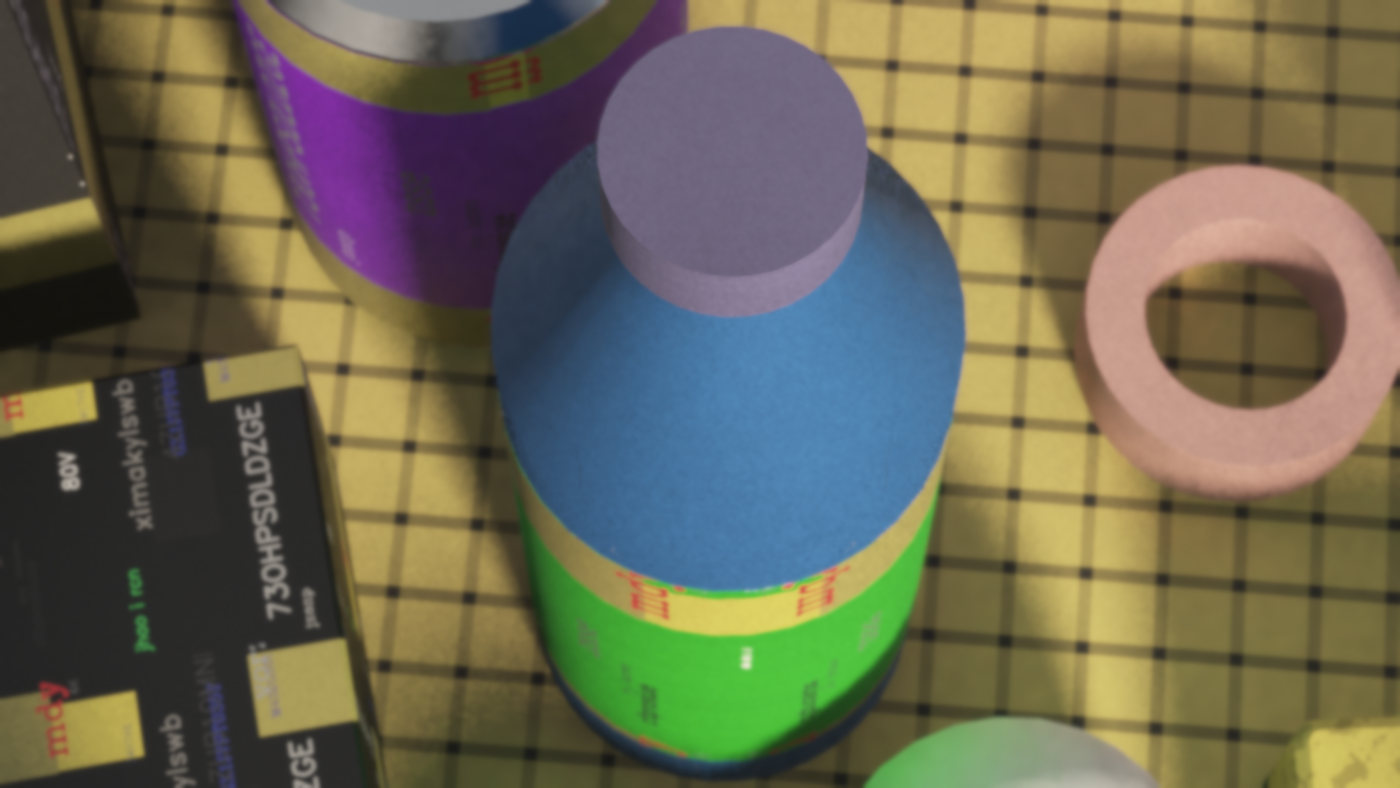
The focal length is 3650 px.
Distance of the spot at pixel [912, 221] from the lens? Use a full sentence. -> Looking through the camera, the spot at pixel [912, 221] is about 17.7 inches away.
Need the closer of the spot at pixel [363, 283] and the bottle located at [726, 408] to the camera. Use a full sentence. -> Between the spot at pixel [363, 283] and the bottle located at [726, 408], the lens is nearest to the bottle located at [726, 408].
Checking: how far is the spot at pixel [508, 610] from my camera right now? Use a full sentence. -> The distance between the lens and the spot at pixel [508, 610] is 22.8 inches.
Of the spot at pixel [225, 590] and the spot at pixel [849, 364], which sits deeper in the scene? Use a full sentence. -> Of the spot at pixel [225, 590] and the spot at pixel [849, 364], the camera is farther from the spot at pixel [225, 590].
